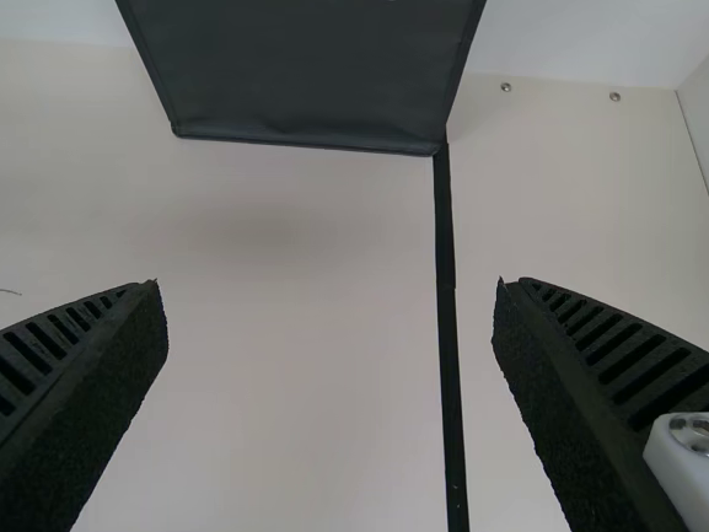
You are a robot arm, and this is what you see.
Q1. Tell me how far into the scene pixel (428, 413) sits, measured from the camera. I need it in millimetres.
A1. about 421 mm

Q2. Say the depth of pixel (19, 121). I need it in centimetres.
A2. about 52.9 cm

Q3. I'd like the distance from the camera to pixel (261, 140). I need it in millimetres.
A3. about 529 mm

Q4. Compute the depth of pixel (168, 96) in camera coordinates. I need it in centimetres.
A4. about 47.8 cm

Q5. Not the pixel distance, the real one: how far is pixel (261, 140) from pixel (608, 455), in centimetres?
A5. about 51.1 cm

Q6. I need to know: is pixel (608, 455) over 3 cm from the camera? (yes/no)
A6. yes

